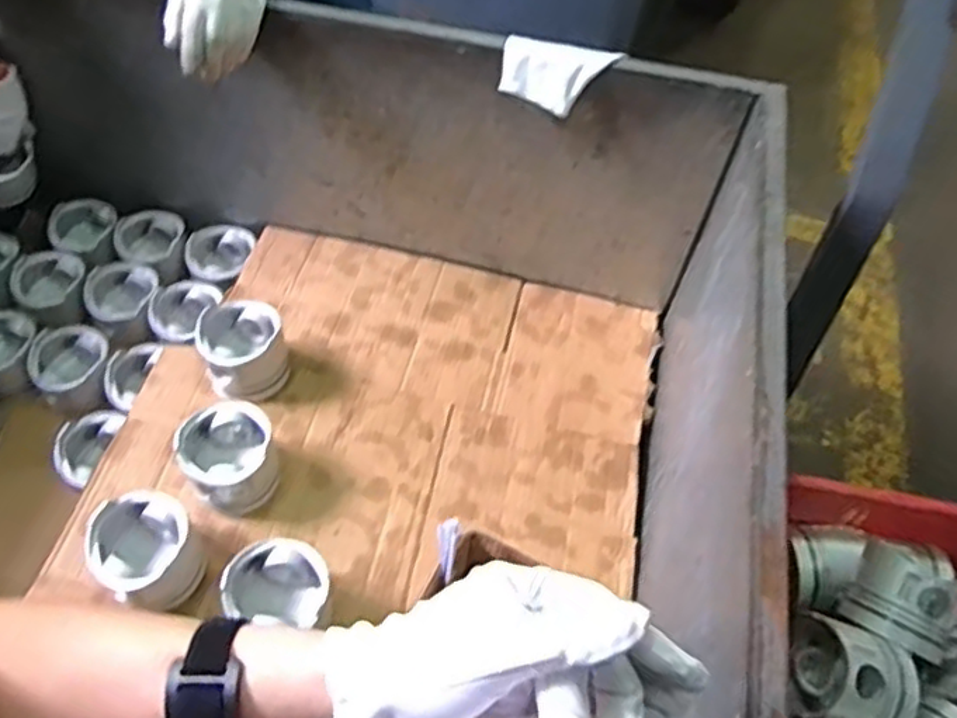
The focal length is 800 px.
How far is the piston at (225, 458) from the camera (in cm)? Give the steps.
Endpoints: (227, 400), (227, 514)
Physical size ≈ 13.2 cm
Size in pixels = 514 − 400 = 114 px
Depth = focal length × physical size ÷ size in pixels = 800 × 13.2 ÷ 114 = 92.6 cm
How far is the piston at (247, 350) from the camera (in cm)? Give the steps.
Endpoints: (245, 299), (245, 400)
Physical size ≈ 12.7 cm
Size in pixels = 400 − 299 = 101 px
Depth = focal length × physical size ÷ size in pixels = 800 × 12.7 ÷ 101 = 100.6 cm
